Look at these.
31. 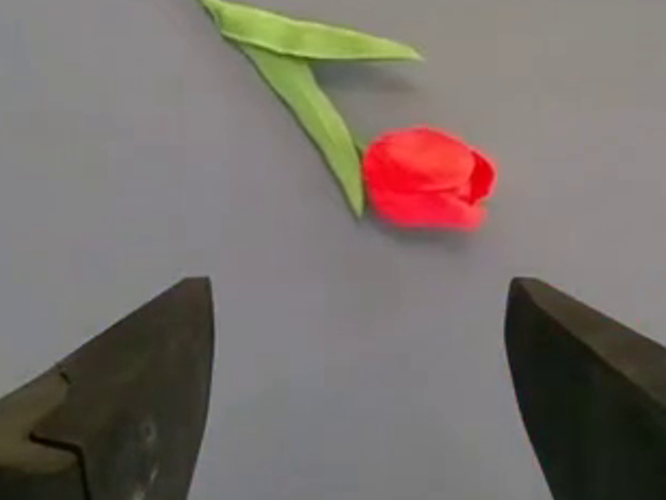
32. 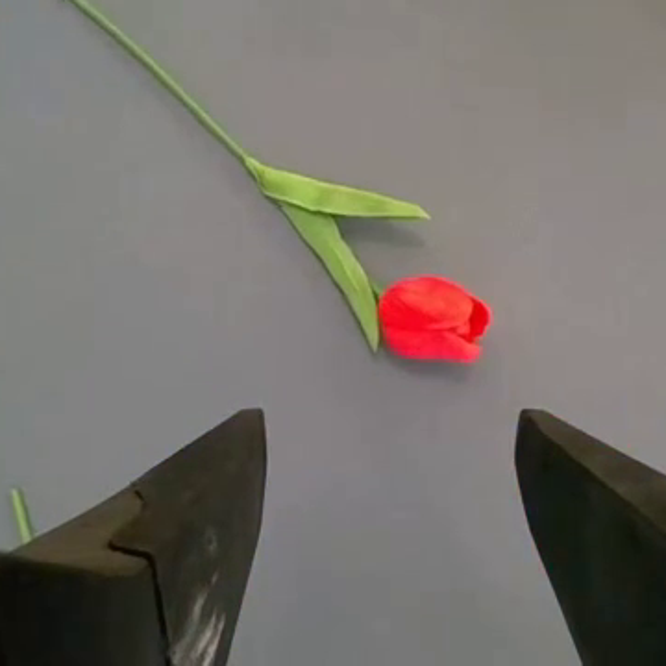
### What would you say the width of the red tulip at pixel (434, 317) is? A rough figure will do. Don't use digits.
four centimetres

